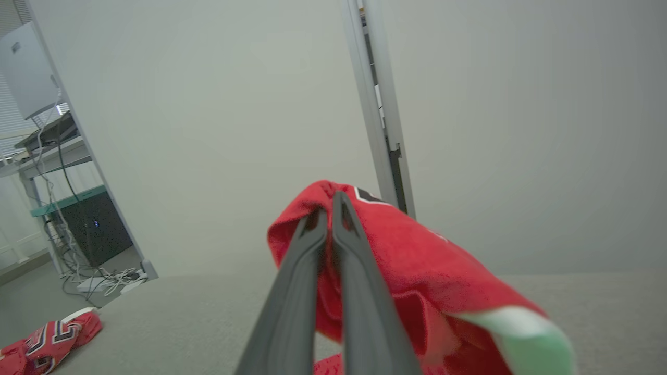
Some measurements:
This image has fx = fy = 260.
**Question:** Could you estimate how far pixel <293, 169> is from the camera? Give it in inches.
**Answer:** 26.3 inches

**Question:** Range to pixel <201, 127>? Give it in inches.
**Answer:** 28.0 inches

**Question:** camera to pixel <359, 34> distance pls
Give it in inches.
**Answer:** 20.5 inches

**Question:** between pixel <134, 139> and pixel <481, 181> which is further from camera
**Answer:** Pixel <134, 139>

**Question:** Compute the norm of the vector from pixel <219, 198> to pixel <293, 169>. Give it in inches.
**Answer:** 10.8 inches

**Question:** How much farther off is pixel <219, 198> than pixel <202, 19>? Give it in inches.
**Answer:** 6.4 inches

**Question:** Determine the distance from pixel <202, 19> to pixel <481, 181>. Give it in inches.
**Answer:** 29.5 inches

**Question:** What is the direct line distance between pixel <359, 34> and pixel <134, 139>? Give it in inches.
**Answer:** 29.9 inches

